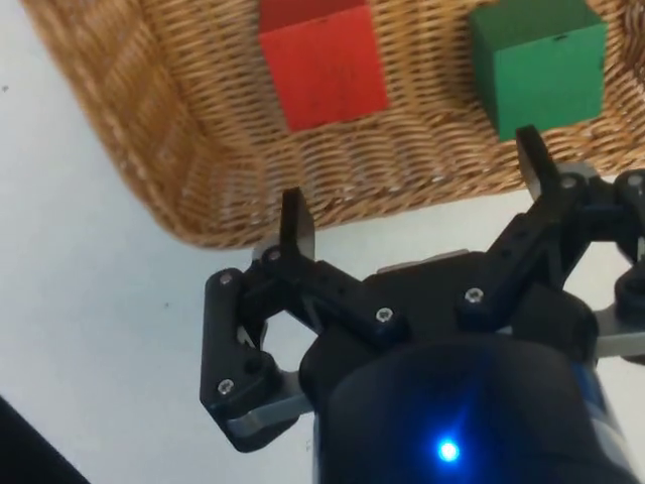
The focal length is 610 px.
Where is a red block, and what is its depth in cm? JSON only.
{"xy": [320, 63], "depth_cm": 27.2}
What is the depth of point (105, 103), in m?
0.287
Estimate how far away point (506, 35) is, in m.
0.285
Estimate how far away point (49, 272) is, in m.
0.435
